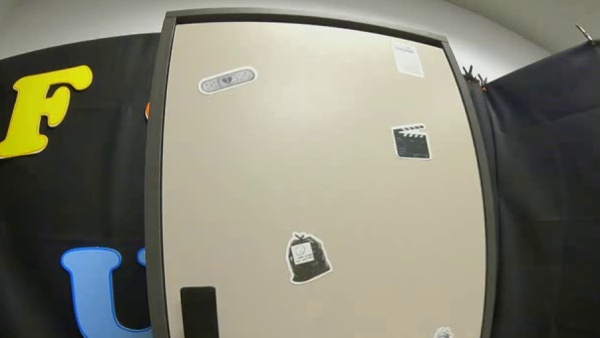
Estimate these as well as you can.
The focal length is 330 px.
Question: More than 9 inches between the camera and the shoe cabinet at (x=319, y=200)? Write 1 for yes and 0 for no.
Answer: 1

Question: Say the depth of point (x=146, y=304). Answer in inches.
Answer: About 23.8 inches.

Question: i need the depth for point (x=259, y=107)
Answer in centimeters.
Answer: About 33.3 centimeters.

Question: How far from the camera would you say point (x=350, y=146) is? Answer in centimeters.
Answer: About 33.8 centimeters.

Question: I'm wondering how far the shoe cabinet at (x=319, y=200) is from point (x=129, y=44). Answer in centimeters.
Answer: About 88.2 centimeters.

